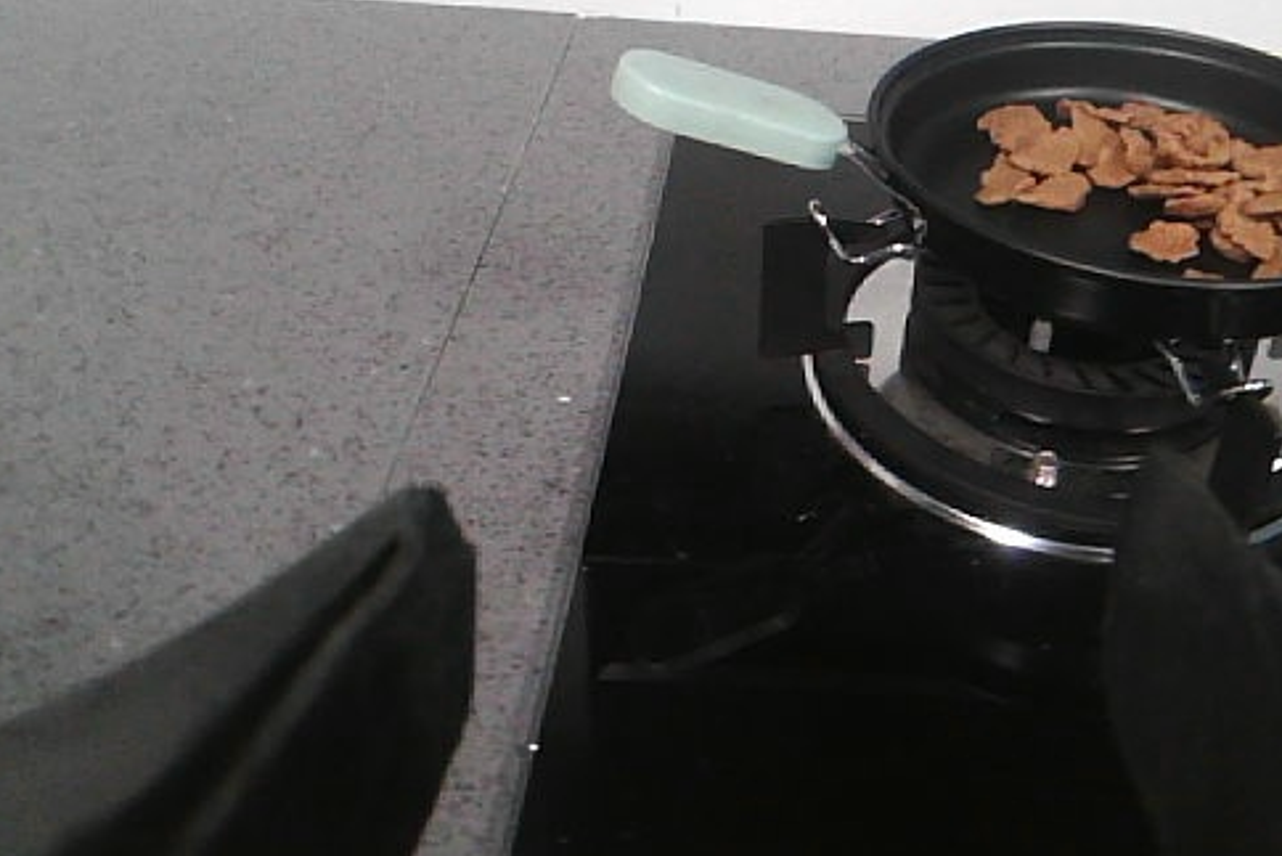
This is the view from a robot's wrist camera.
**How long is the pale green handle at [682, 96] in actual size (metres)?**
~0.064 m

**I want to know how far the black frying pan at [1071, 268] is from the camera. [metres]**
~0.327 m

